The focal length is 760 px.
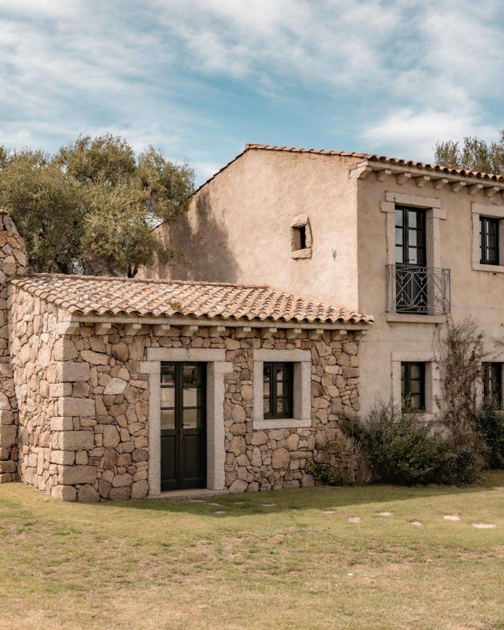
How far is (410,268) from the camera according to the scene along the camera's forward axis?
1485cm

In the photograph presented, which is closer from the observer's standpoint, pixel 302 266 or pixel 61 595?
pixel 61 595

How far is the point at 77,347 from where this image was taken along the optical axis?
1118 cm

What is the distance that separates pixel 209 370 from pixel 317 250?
393 cm

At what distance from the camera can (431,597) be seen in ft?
22.9

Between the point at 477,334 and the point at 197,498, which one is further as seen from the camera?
the point at 477,334

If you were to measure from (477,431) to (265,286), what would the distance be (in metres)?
5.15

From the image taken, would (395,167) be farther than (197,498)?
Yes

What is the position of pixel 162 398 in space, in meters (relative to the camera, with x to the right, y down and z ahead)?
(-1.44, 1.34, 12.17)

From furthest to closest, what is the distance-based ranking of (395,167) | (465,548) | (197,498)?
(395,167) > (197,498) > (465,548)

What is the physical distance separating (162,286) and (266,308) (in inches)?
79.7

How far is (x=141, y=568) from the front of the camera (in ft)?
25.6

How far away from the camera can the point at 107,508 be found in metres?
10.7

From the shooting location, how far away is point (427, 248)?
1514cm

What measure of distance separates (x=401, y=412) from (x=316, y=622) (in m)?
8.42

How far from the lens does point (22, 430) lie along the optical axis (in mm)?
12771

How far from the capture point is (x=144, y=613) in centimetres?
627

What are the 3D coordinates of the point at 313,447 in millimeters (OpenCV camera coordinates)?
(1071, 2317, 13320)

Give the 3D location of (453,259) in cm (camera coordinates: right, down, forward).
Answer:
(404, -112, 1536)

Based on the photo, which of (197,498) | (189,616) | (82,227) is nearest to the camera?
(189,616)

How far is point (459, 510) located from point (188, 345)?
4769 mm

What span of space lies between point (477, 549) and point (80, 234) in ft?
54.9

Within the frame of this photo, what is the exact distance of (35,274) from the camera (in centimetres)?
1410
